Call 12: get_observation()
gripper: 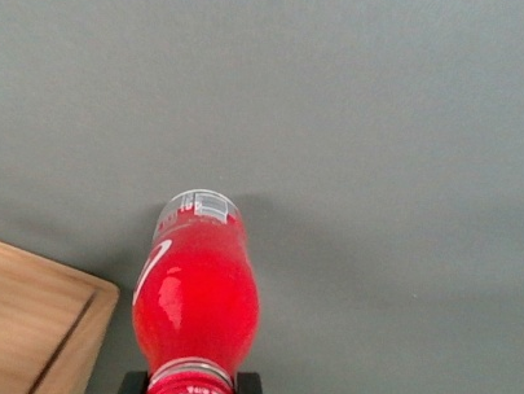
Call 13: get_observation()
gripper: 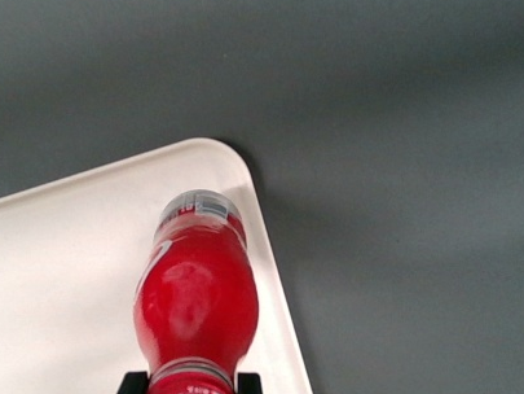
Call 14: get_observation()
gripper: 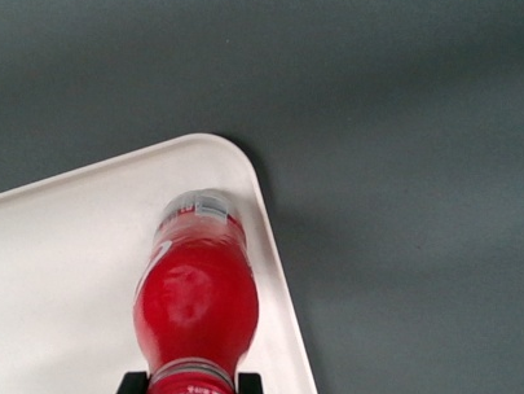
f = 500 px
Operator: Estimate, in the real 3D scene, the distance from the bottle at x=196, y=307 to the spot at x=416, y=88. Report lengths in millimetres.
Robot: 198 millimetres
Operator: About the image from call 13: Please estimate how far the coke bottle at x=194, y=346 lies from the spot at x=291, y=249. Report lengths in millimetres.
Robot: 188 millimetres
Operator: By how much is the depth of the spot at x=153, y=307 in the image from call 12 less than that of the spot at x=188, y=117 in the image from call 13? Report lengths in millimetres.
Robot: 158 millimetres
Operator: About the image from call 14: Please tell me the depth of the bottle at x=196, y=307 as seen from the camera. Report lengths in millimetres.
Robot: 170 millimetres
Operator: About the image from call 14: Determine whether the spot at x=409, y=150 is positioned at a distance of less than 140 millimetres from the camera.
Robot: no
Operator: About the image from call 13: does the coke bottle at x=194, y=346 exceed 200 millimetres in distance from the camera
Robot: no
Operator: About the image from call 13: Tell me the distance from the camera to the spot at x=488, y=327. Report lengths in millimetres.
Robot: 344 millimetres
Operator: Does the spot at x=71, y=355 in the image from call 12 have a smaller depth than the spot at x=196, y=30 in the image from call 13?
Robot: yes
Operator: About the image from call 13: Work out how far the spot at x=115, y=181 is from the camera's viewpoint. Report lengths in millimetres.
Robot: 336 millimetres
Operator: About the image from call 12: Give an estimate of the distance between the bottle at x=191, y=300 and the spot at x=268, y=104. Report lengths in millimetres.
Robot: 192 millimetres
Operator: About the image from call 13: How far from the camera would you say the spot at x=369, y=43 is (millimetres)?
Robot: 332 millimetres
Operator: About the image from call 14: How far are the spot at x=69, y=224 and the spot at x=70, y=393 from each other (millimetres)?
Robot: 113 millimetres
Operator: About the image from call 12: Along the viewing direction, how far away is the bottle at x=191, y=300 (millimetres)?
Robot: 175 millimetres
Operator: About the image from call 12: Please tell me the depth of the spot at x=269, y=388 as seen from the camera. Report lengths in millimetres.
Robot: 390 millimetres
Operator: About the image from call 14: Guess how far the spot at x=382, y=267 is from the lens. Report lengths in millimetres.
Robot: 307 millimetres
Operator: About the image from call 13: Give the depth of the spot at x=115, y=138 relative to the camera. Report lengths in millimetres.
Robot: 335 millimetres
